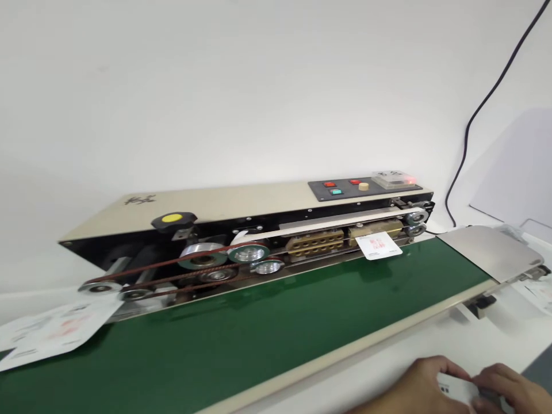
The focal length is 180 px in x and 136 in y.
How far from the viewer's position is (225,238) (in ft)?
1.080

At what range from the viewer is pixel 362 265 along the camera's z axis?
32.3 cm

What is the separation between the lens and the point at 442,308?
0.610 ft

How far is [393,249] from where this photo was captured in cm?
25.7

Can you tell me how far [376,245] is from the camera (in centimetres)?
27.4

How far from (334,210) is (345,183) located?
4.10 inches

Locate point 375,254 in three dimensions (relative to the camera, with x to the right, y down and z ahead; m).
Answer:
(0.145, 0.102, 0.260)

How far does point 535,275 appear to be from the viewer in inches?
7.15

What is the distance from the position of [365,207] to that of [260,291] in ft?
0.934

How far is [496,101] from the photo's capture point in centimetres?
30.6

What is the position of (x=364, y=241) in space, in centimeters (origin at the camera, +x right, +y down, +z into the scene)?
(14.0, 8.1, 28.9)

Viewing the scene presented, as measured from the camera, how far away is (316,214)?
1.056 feet

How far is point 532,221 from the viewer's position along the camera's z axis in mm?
328

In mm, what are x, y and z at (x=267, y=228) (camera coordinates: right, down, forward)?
(-11, 45, 328)

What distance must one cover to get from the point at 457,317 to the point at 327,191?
0.435m
